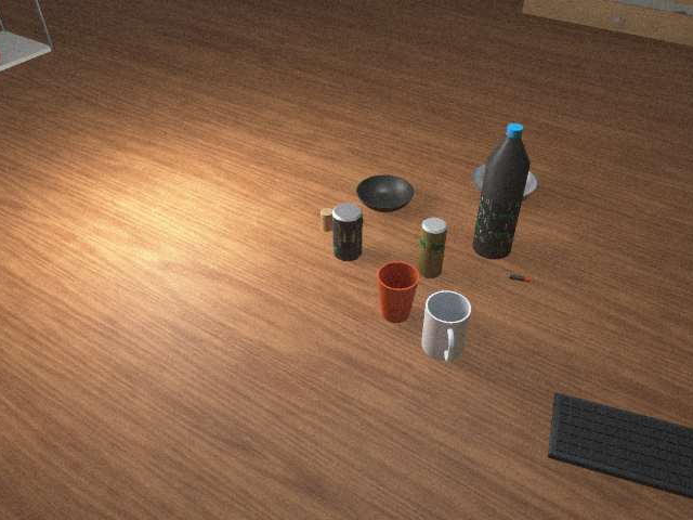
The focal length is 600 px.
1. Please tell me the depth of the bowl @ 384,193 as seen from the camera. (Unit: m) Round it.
Maybe 1.5 m.
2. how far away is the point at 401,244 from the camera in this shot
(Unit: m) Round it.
It's 1.4 m away.
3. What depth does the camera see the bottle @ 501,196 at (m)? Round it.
The bottle @ 501,196 sits about 1.2 m away.
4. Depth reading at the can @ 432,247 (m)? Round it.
1.3 m.
